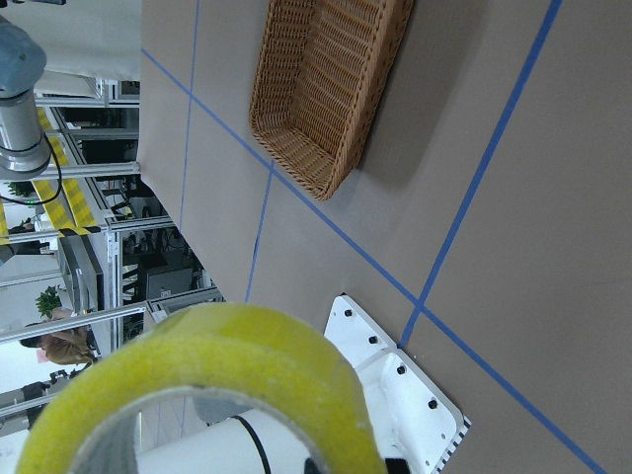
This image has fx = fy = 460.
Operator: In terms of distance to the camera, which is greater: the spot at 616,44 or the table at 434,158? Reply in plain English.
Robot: Seen from the camera, of the spot at 616,44 and the table at 434,158 the further one is the table at 434,158.
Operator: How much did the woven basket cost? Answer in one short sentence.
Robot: The photo can't show what the basket cost.
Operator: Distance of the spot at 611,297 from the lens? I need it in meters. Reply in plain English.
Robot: The distance from the camera to the spot at 611,297 comes out to 0.405 m.
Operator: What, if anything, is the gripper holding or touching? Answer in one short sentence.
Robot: A curved yellow object is close to the camera at the gripper, but it isn't clear whether it is being held.
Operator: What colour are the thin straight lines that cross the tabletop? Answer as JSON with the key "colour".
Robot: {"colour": "blue"}
